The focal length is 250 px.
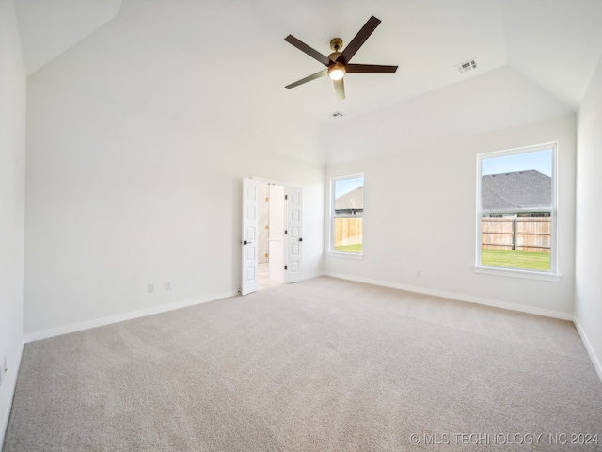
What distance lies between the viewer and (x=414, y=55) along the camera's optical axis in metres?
3.09

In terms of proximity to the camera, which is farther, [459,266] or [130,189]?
[459,266]

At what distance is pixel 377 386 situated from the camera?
2049 millimetres

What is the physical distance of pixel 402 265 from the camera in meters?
5.15

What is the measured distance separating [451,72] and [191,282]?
4868mm

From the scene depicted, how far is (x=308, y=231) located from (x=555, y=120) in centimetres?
457

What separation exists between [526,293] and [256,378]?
4131mm

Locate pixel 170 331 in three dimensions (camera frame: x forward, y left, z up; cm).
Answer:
(304, 157, -127)

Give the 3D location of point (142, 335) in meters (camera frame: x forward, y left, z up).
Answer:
(2.93, 1.83, -1.27)

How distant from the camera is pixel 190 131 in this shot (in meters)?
4.02

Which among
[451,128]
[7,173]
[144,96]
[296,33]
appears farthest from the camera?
[451,128]

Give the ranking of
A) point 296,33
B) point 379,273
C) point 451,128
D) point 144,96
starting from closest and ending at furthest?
point 296,33
point 144,96
point 451,128
point 379,273

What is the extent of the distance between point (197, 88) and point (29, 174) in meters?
2.17

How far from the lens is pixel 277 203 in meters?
6.45

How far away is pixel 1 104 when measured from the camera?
5.29 ft

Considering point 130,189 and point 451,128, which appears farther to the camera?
point 451,128

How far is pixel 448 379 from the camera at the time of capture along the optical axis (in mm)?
2139

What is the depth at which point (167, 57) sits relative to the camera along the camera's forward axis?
302 centimetres

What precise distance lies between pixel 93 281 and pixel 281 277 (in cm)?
338

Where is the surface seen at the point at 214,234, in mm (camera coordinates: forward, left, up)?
(4352, 1481, -154)

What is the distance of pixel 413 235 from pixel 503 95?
8.42 ft

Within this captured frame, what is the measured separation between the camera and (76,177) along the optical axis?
9.97ft

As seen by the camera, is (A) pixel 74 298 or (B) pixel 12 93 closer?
(B) pixel 12 93
